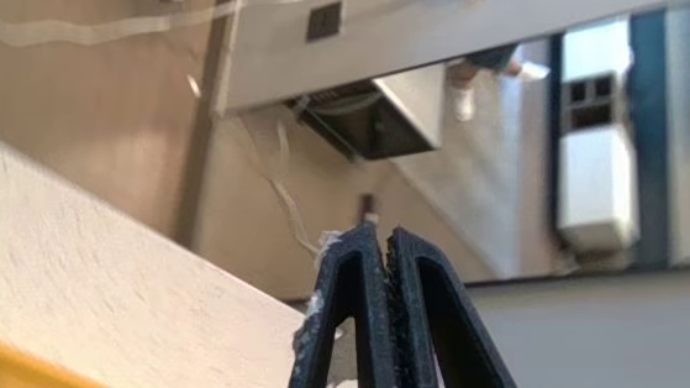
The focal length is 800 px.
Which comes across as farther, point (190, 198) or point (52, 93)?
point (190, 198)

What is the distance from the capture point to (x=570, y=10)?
1.609 metres

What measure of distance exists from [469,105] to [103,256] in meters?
3.220

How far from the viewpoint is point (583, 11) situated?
5.202 feet

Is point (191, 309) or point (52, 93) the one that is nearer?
point (191, 309)

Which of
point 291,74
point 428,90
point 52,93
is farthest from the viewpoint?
point 428,90

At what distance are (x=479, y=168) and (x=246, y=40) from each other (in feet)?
5.941

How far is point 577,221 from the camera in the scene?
13.487 ft

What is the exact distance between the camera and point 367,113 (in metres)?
2.480

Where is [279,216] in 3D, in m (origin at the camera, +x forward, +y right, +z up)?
(2.277, -0.190, -0.068)

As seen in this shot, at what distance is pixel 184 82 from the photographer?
6.682ft

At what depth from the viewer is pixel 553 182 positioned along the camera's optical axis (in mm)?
4335

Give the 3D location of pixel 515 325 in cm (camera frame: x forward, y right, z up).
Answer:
(137.5, 29.2, -22.8)

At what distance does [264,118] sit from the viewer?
7.575 ft

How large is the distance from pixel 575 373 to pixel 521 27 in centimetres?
71.6

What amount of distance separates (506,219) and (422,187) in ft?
2.907

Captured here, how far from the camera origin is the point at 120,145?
178.8cm

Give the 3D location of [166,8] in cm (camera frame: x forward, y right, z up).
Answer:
(203.0, -44.9, 45.7)

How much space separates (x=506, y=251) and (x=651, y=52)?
1558 millimetres

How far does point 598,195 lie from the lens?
411.6cm

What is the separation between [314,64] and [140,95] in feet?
1.356

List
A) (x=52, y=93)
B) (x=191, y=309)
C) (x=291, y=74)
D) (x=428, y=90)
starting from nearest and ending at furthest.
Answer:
(x=191, y=309)
(x=52, y=93)
(x=291, y=74)
(x=428, y=90)
